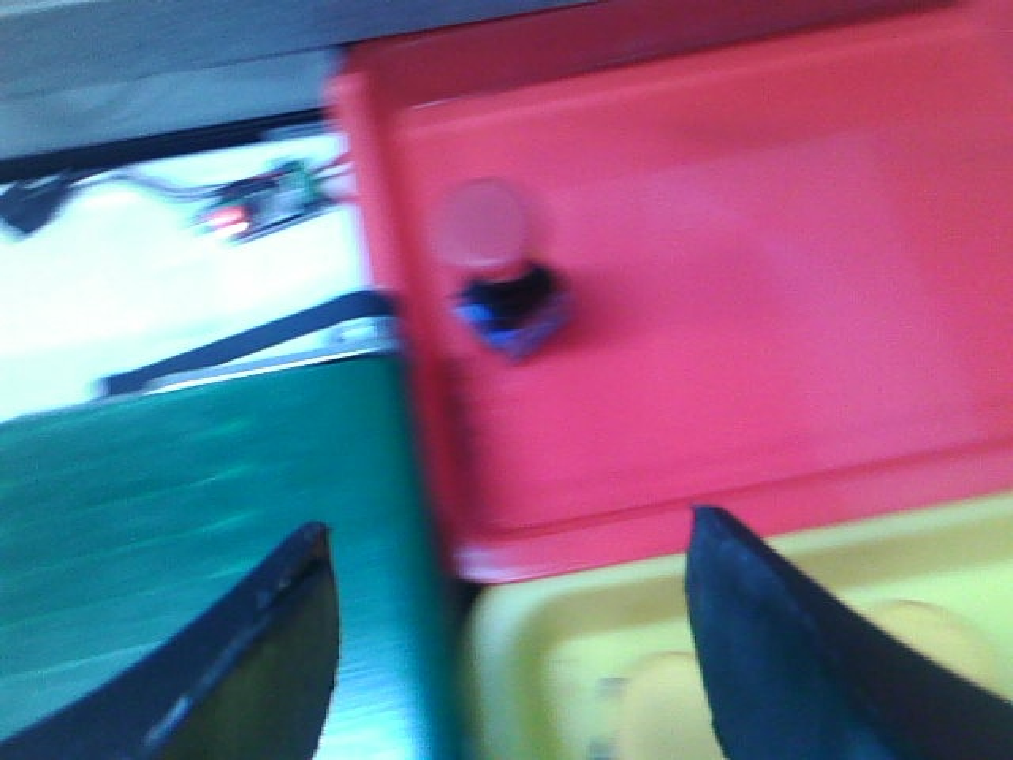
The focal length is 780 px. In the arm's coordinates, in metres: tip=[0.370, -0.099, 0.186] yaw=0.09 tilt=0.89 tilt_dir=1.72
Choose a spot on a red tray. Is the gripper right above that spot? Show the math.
Red tray: at (776, 214)
Spot straight below the gripper: (558, 713)
Gap right in the image ≈ 0.105 m
Gap up in the image ≈ 0.196 m
Image right, in the arm's axes = (cos(yaw), sin(yaw)) = (cos(0.09), sin(0.09)) = (0.996, 0.090)
Image up, in the arm's axes = (-sin(yaw), cos(yaw)) = (-0.090, 0.996)
Move = gap right × image right + gap up × image up = 0.105 × (0.996, 0.090) + 0.196 × (-0.090, 0.996) = (0.087, 0.205) m
Target = tip + move = (0.370, -0.099) + (0.087, 0.205) = (0.457, 0.106) m
Length of the move = √(0.087² + 0.205²) = 0.223 m
Lined up (within 0.02 m)? 0.223 ≥ 0.02, so no
